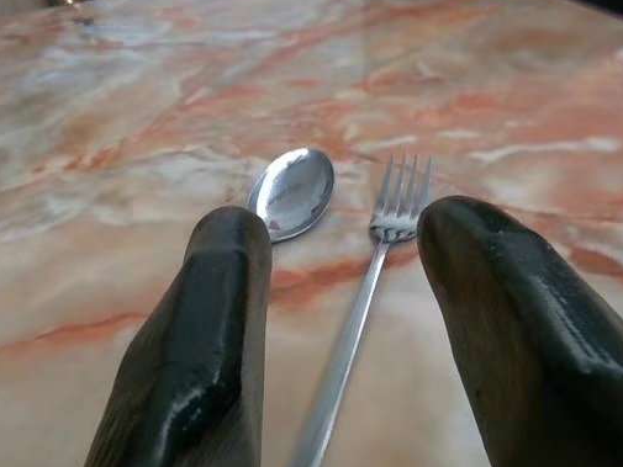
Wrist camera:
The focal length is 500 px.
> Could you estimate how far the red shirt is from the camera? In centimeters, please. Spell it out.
no red shirt visible
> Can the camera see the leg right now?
no
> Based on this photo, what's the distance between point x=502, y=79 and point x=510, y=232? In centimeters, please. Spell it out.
thirty-one centimetres
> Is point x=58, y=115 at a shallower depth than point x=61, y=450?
no
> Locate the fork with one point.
x=357, y=330
